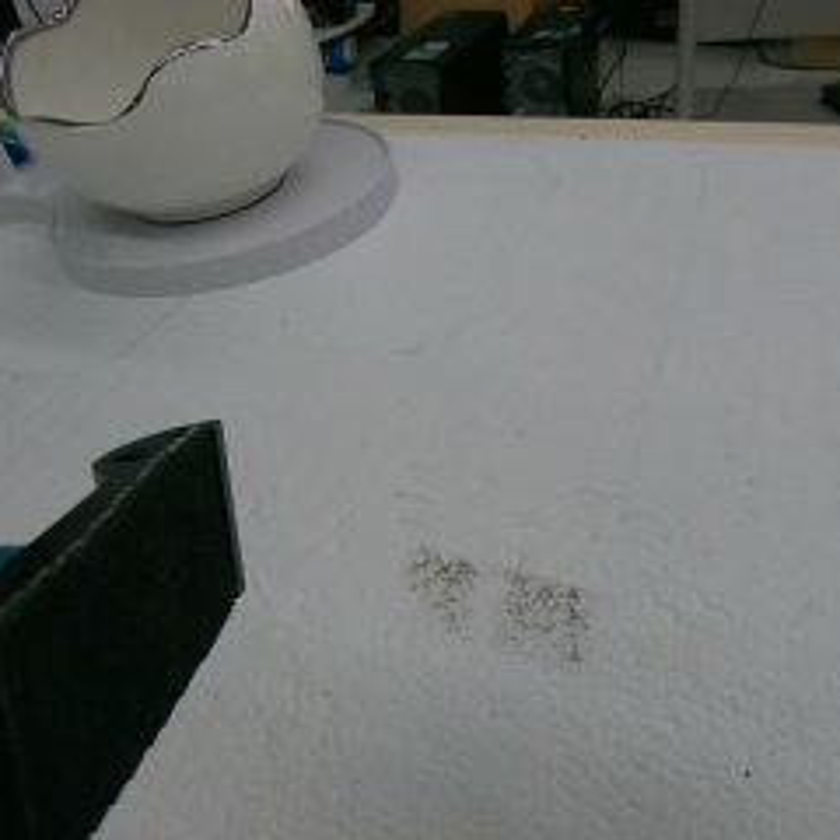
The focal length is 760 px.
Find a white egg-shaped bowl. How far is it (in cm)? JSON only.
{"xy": [162, 92], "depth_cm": 28.5}
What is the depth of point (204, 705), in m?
0.177
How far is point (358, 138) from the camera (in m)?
0.400
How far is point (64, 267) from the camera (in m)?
0.347
